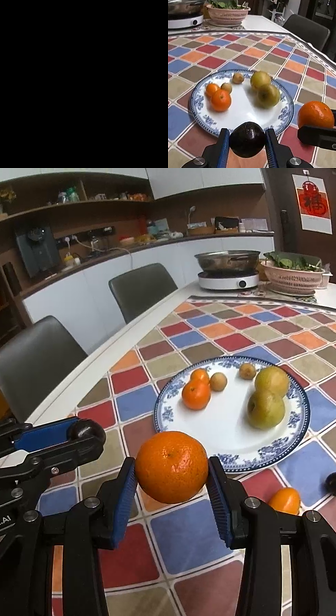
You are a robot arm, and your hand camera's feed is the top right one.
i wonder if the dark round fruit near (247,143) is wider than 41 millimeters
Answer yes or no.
no
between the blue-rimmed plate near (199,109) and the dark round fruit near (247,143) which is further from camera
the blue-rimmed plate
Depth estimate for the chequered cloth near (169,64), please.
413 millimeters
